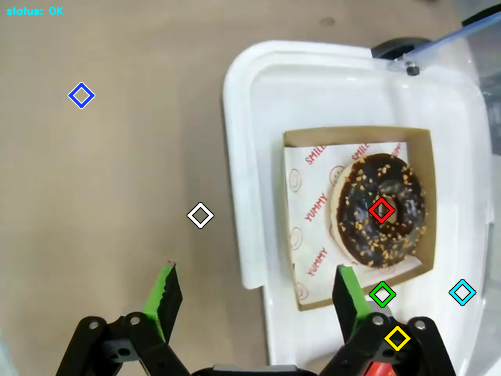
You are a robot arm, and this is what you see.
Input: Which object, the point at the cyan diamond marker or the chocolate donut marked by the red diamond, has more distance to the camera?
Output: the point at the cyan diamond marker
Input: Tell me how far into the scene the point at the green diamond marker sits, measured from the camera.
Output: 244 millimetres
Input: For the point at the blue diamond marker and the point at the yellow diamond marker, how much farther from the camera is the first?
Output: 106 millimetres
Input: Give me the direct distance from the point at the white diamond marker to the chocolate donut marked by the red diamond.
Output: 139 millimetres
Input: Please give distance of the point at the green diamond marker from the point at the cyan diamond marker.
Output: 147 millimetres
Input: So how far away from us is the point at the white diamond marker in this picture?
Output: 211 millimetres
